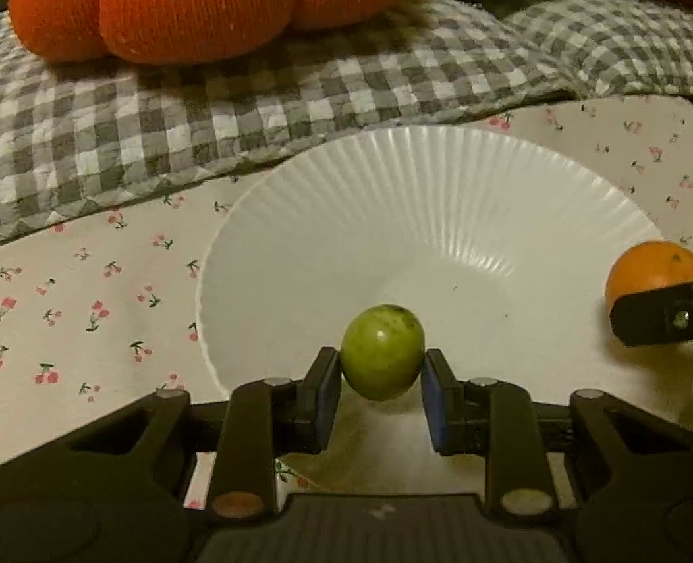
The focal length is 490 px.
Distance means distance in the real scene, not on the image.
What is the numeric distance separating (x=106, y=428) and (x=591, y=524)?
0.271 ft

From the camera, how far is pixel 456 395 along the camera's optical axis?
11.0 centimetres

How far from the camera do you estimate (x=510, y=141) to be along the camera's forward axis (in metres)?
0.254

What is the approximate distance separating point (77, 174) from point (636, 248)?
0.995 feet

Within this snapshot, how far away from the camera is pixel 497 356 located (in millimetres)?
208

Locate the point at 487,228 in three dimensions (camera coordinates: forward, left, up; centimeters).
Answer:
(24.8, -7.3, 2.7)

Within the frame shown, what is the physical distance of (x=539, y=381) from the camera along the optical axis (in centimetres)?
19.0

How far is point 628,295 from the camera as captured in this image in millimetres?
141

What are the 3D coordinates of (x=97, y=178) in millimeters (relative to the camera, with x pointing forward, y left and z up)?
(272, 156, 61)

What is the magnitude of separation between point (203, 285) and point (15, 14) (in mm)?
267

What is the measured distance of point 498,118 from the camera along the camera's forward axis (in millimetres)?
315

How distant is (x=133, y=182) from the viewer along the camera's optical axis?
0.279m

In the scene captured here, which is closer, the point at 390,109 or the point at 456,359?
the point at 456,359

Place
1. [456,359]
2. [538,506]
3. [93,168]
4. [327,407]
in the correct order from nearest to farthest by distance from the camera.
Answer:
[538,506] → [327,407] → [456,359] → [93,168]

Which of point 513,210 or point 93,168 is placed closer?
point 513,210

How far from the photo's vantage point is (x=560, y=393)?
17.9cm

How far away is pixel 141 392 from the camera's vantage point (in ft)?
0.662

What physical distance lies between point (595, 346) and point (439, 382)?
109 millimetres

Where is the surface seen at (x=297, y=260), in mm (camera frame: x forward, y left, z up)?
(223, 22, 9)

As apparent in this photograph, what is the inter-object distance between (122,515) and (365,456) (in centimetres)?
10.6

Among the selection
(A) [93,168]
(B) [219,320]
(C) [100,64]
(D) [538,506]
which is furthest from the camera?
(C) [100,64]

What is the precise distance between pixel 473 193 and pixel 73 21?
0.892ft

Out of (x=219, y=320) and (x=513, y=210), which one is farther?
(x=513, y=210)
